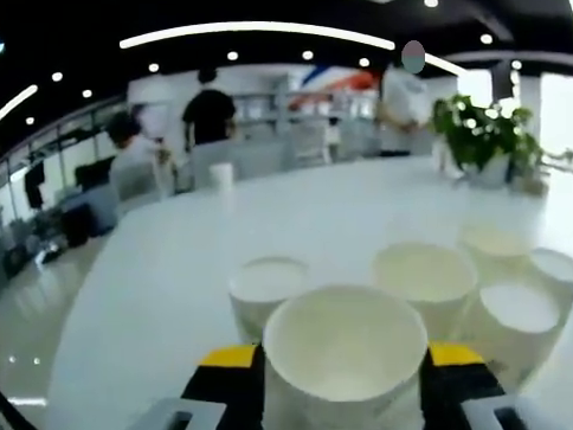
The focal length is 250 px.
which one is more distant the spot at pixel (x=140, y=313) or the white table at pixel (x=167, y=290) The white table at pixel (x=167, y=290).
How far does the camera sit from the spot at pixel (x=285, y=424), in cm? 12.3 centimeters.
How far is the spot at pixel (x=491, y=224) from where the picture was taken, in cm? 35.5 centimeters.
